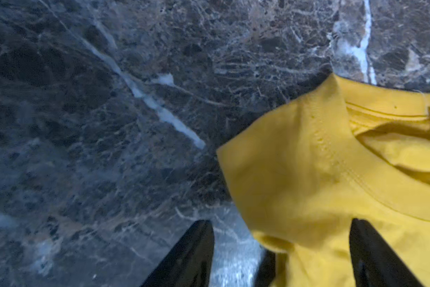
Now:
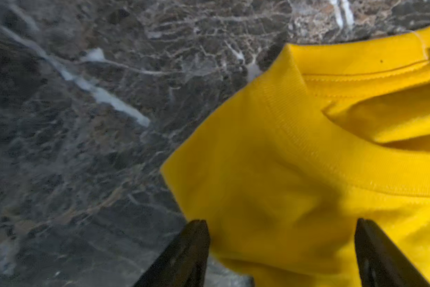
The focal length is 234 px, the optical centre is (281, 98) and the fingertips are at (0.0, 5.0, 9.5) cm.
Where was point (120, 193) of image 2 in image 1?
[168, 206]
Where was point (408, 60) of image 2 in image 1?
[414, 112]
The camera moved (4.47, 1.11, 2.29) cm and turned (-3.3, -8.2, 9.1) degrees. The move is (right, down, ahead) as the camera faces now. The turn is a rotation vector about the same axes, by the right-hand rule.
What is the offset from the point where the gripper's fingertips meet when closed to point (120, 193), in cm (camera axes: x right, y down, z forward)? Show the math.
Match in image 1: (168, 206)
Lens distortion: small
Corrected for the turn = (168, 206) rotated by (3.3, 8.2, -9.1) degrees = (225, 198)
Shift in x = 225 − 120 = 105 px
Pixels from centre = 225 − 281 = -56 px
Depth = (focal length × move right − pixels from centre × move ahead) ÷ shift = (234 × 4.47 − (-56) × 2.29) ÷ 105 = (1045.98 − (-128.24)) ÷ 105 = 1174.22 ÷ 105 = 11.2 cm
Right of the camera ≈ -7.7 cm
Down from the camera ≈ 4.3 cm
Offset = (right, down, depth) − fingertips = (-7.7, 4.3, 11.2) − (0.0, 5.0, 9.5) = (-7.7, -0.7, 1.7) cm
Between the fingers? no
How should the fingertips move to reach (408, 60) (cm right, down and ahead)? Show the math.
Match in image 1: (414, 112)
Lens distortion: small
Corrected for the turn = (414, 112) rotated by (3.3, 8.2, -9.1) degrees = (462, 73)
Shift in x = 462 − 408 = 54 px
Pixels from centre = 462 − 281 = 181 px
Depth = (focal length × move right − pixels from centre × move ahead) ÷ shift = (234 × 4.47 − 181 × 2.29) ÷ 54 = (1045.98 − 414.49) ÷ 54 = 631.49 ÷ 54 = 11.7 cm
Right of the camera = (x − centre x) × depth ÷ focal length = (408 − 281) × 11.7 ÷ 234 = 6.3 cm
Down from the camera = (y − centre y) × depth ÷ focal length = (60 − 98) × 11.7 ÷ 234 = -1.9 cm
Offset = (right, down, depth) − fingertips = (6.3, -1.9, 11.7) − (0.0, 5.0, 9.5) = (6.3, -6.9, 2.2) cm
Between the fingers? no
